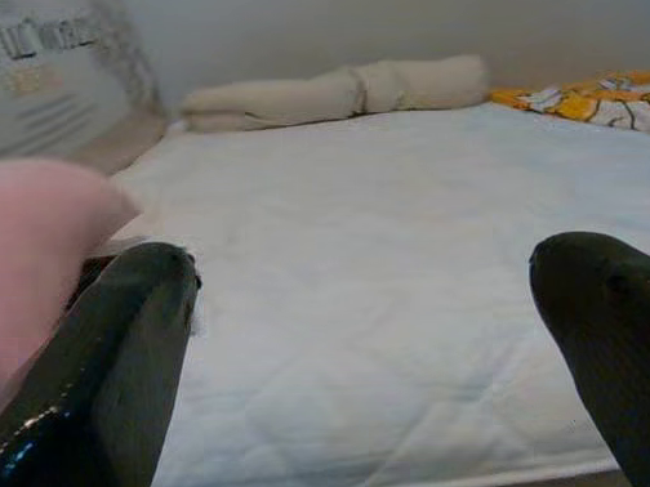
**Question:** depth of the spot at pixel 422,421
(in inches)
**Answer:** 16.8 in

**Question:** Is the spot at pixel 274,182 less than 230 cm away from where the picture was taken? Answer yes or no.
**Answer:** yes

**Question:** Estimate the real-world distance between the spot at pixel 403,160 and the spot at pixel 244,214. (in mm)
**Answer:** 347 mm

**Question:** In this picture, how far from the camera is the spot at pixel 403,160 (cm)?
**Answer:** 99.2 cm

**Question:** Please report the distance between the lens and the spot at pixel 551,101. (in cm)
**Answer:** 129.2 cm

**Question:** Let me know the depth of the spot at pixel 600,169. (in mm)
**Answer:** 863 mm

